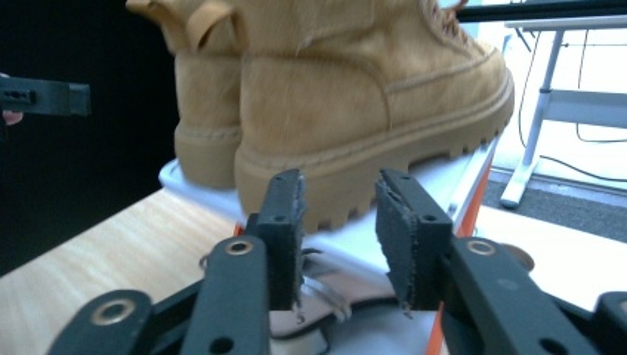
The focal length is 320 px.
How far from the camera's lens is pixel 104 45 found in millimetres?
1044

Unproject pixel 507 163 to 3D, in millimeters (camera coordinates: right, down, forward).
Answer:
(986, -68, 1615)

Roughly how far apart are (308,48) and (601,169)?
1884 mm

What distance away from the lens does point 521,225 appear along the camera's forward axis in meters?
0.404

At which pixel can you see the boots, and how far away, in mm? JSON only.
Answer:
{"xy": [348, 89], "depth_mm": 166}

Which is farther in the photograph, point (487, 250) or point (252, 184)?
point (252, 184)

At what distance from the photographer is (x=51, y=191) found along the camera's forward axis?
3.403 feet

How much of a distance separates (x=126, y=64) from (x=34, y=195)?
51.8 centimetres

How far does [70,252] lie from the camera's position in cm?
47.6

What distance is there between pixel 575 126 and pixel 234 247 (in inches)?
91.76

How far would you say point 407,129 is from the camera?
195 mm

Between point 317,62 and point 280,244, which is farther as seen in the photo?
point 317,62

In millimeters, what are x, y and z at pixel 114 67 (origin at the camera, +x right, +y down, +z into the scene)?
(-672, -372, 1083)

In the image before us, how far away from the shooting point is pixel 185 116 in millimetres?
236

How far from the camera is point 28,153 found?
0.965m

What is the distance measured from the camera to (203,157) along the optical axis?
23.5cm

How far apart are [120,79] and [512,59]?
212.9cm

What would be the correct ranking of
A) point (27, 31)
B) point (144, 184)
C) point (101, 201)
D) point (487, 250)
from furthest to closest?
point (144, 184)
point (101, 201)
point (27, 31)
point (487, 250)
